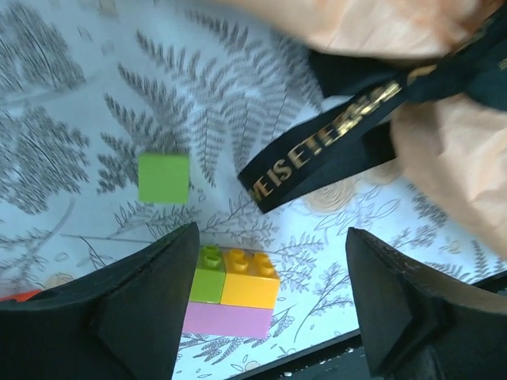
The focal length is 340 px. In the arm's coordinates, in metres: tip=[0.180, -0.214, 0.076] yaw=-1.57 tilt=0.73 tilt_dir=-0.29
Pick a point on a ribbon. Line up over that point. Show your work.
Ribbon: at (496, 70)
Spot straight below the gripper: (247, 204)
Offset right in the picture ≈ 0.088 m
Offset up in the picture ≈ 0.070 m
Picture right, in the arm's axes = (cos(yaw), sin(yaw)) = (cos(-1.57), sin(-1.57)) = (0.001, -1.000)
Picture up, in the arm's axes = (-sin(yaw), cos(yaw)) = (1.000, 0.001)
Move = offset right × picture right + offset up × picture up = 0.088 × (0.001, -1.000) + 0.070 × (1.000, 0.001) = (0.070, -0.088) m
New position = tip + move = (0.180, -0.214) + (0.070, -0.088) = (0.250, -0.302) m
Distance to move = √(0.070² + (-0.088)²) = 0.112 m
Lined up to begin with (within 0.02 m)? 0.112 ≥ 0.02, so no
